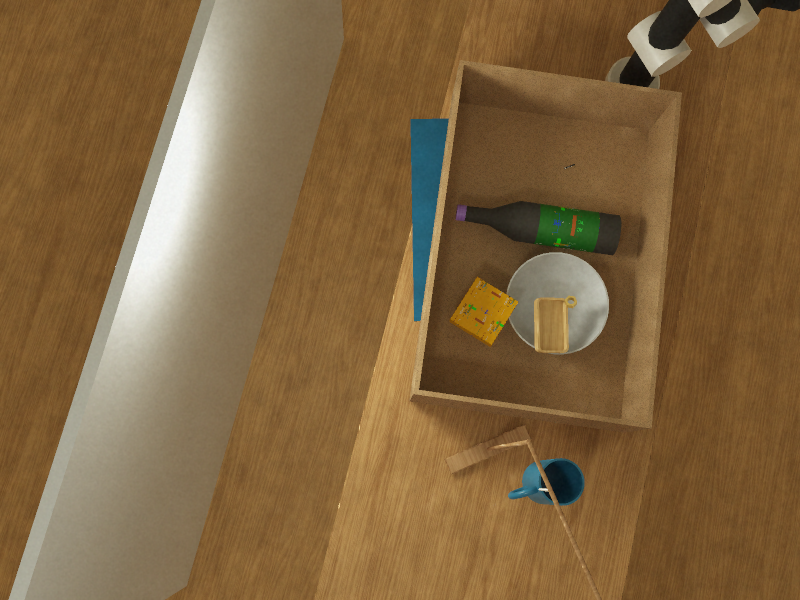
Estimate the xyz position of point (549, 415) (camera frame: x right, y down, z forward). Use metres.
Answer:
(0.254, 0.196, 1.553)

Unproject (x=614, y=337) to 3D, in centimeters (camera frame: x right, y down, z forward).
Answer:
(40.2, 7.0, 171.7)

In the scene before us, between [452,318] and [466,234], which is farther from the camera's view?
[466,234]

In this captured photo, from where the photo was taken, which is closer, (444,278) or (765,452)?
(444,278)

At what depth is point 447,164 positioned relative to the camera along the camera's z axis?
5.229ft

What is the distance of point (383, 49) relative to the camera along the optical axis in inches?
106.69

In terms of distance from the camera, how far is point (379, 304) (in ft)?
8.43

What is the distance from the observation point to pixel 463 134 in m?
1.78

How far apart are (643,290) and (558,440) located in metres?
0.32

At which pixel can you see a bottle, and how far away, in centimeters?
(549,225), 167.5 centimeters

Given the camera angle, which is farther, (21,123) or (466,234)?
(21,123)

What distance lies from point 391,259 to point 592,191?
3.023ft

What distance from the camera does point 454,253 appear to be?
5.699 feet

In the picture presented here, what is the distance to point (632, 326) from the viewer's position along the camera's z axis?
170.4cm

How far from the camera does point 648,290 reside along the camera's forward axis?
1631mm

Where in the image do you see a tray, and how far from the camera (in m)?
(551, 325), 1.650 m

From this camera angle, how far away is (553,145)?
1.78 meters

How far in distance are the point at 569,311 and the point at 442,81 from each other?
119.8 centimetres

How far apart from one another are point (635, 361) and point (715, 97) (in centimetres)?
57.4
